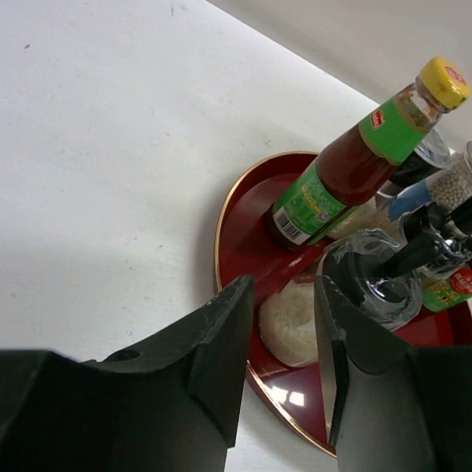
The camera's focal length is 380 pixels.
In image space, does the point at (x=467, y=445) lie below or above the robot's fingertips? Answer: Below.
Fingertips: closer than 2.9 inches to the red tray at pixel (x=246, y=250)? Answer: No.
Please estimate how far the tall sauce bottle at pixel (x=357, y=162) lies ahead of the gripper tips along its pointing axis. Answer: 13.0 centimetres.
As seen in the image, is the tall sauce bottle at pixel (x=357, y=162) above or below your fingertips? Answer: Above.
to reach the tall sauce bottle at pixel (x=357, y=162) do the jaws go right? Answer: Yes.
